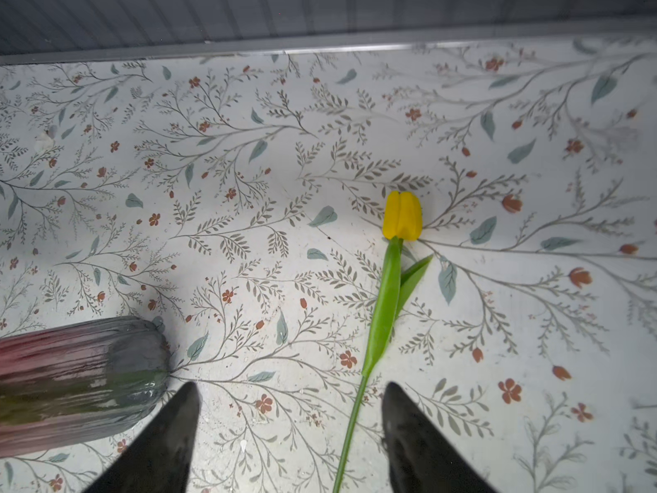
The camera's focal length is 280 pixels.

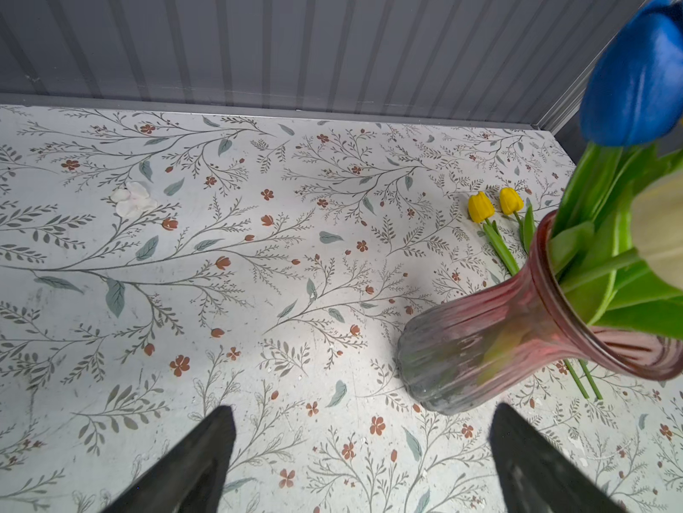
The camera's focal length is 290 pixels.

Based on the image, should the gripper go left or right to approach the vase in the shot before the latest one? left
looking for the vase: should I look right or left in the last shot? right
